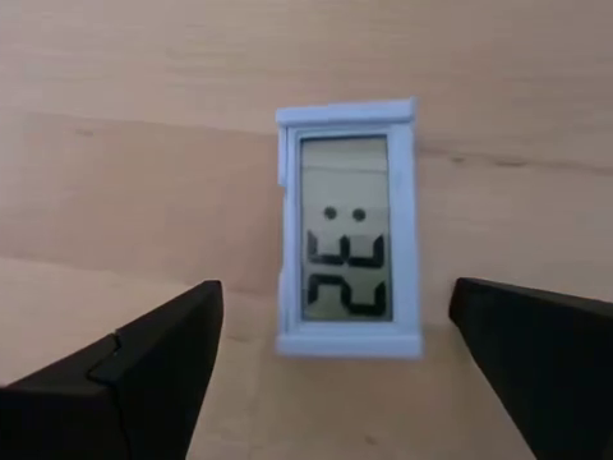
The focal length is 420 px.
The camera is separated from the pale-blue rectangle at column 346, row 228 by 4 inches.
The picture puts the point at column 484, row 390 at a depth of 4 inches.
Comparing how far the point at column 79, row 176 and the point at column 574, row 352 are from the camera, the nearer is the point at column 574, row 352.
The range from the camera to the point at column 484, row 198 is 4 inches.
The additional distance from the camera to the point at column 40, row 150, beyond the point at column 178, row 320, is 2 inches.
